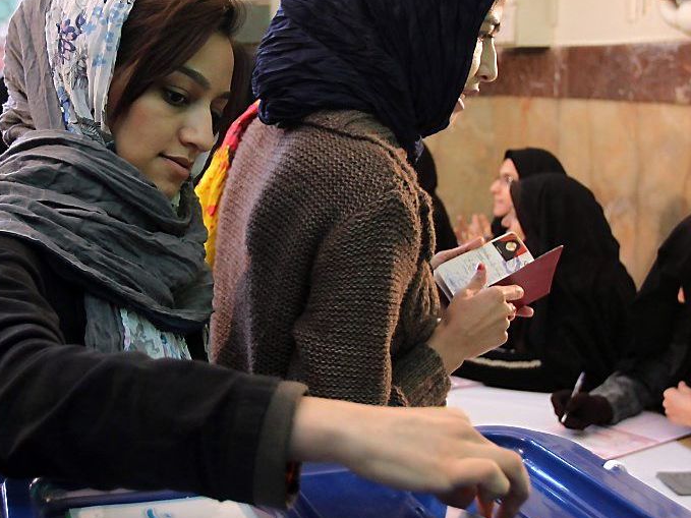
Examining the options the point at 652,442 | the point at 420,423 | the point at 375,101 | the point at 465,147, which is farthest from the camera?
the point at 465,147

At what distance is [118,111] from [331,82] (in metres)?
0.27

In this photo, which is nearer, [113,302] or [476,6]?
[113,302]

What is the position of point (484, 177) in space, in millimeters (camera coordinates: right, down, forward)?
(693, -405, 5128)

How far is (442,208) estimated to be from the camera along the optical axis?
13.4 feet

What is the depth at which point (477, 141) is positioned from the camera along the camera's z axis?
5.08 metres

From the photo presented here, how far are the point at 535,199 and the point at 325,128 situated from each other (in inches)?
78.5

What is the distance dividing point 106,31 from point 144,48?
0.05 meters

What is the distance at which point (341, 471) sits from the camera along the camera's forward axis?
89cm

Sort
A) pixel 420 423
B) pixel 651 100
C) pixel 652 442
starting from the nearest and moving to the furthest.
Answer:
pixel 420 423
pixel 652 442
pixel 651 100

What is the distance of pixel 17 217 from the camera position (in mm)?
1050

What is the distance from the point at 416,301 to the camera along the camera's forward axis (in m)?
1.37

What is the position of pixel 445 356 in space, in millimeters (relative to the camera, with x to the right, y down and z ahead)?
(145, 142, 1497)

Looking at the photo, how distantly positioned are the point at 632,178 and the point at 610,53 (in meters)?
0.51

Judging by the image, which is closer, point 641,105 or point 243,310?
point 243,310

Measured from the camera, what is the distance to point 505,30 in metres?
4.49

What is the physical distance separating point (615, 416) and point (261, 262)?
1.54m

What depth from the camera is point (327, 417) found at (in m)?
0.69

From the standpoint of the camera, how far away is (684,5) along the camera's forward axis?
3344mm

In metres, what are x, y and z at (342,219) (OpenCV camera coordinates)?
(0.00, -0.05, 1.22)

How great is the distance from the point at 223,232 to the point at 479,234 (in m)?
2.32

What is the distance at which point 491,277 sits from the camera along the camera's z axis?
176cm

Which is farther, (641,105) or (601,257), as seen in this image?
(641,105)
